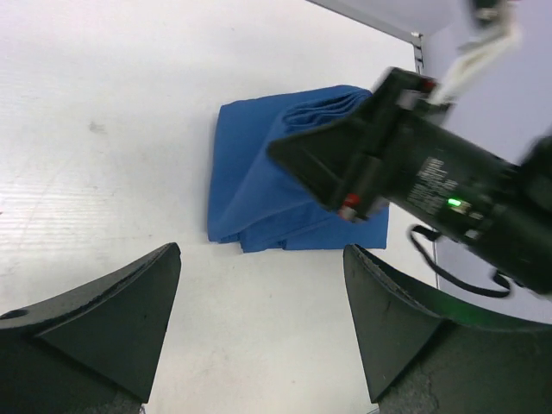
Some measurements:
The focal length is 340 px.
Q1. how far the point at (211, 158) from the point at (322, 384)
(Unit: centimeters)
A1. ~37.5 cm

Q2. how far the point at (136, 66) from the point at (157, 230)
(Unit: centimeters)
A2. ~19.9 cm

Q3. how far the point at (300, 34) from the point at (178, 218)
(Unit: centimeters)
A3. ~36.9 cm

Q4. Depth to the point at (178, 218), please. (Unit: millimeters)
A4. ~415 mm

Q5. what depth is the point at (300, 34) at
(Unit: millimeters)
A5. ~556 mm

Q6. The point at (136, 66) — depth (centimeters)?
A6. ~40.6 cm

